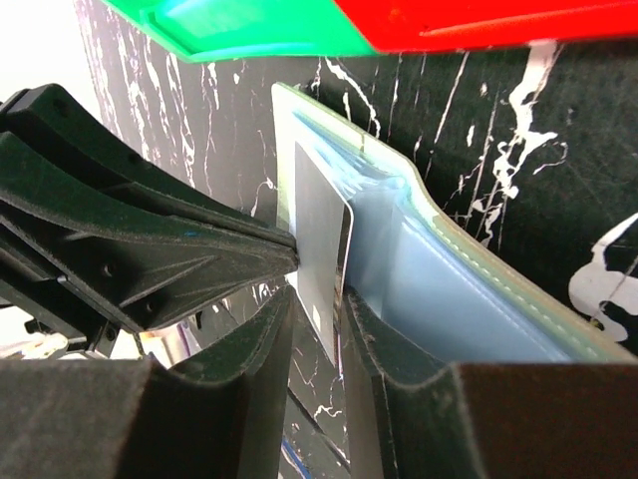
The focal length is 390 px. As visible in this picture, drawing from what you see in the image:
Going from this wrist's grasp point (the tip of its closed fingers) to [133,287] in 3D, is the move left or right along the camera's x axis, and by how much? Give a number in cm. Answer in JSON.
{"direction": "left", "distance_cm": 8.1}

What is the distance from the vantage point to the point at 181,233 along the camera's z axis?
0.16 m

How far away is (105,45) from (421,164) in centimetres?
45.6

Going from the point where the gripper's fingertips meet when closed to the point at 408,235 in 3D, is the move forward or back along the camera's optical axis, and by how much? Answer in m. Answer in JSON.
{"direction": "back", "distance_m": 0.028}

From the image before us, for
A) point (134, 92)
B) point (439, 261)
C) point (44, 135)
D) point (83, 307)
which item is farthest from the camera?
point (134, 92)

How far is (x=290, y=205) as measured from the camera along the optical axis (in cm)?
17.7

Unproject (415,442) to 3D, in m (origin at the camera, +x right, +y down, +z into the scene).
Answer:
(0.012, 0.026, 0.050)

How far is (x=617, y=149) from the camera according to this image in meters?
0.08

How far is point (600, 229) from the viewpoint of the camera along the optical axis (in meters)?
0.09

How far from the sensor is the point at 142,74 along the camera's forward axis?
34.8cm

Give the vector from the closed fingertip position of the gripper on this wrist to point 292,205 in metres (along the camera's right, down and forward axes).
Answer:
(-0.011, -0.037, 0.026)

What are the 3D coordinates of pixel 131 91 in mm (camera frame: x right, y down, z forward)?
(-193, -156, 397)

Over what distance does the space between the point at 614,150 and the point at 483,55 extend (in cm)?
3.8

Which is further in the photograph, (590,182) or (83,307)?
(83,307)

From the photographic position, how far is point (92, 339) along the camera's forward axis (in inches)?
6.72

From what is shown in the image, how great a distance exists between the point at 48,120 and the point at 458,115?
142 millimetres

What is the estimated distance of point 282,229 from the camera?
0.627ft

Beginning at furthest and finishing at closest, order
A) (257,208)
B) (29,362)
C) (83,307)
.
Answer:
(257,208), (83,307), (29,362)

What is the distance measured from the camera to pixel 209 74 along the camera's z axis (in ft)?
0.76

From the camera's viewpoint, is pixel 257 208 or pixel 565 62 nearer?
pixel 565 62

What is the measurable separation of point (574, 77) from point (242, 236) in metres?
0.13

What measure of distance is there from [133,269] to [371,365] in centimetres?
13.1

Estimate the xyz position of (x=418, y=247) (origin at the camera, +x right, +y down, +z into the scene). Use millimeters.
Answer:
(30, 1, 118)

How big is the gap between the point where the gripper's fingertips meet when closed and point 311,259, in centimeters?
2.2

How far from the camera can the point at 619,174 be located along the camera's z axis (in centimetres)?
8.1

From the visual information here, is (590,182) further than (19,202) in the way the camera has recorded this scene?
No
